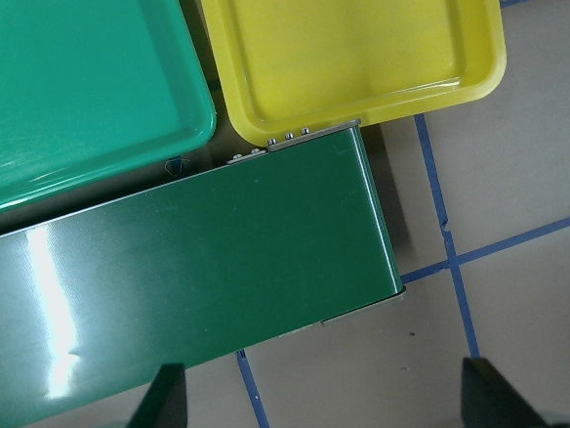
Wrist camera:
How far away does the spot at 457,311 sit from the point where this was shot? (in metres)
about 0.481 m

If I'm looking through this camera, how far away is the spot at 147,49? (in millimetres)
about 401 mm

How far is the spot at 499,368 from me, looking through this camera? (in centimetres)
about 50.0 cm

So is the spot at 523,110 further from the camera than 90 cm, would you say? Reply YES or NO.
NO

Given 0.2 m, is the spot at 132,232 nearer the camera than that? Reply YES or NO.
NO

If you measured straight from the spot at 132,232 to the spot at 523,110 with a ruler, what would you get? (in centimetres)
about 39.7 cm

